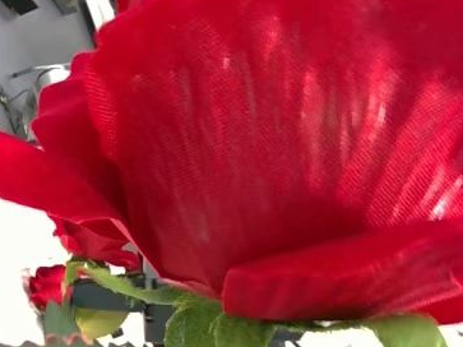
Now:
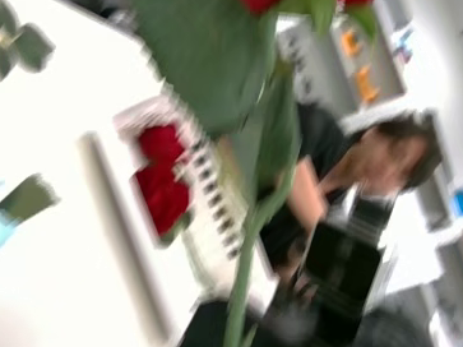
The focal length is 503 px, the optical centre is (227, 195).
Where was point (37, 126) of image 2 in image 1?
out of view
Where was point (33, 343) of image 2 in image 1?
out of view
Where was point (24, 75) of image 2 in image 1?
out of view
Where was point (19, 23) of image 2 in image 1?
out of view
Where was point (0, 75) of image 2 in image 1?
out of view
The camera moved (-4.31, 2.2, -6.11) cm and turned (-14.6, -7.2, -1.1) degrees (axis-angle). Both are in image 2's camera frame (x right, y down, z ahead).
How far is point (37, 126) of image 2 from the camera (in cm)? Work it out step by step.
Same point in image 1: out of view, so can't triangulate
Estimated depth ≈ 56.5 cm
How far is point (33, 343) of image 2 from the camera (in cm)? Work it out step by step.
Same point in image 1: out of view, so can't triangulate
Estimated depth ≈ 44.1 cm
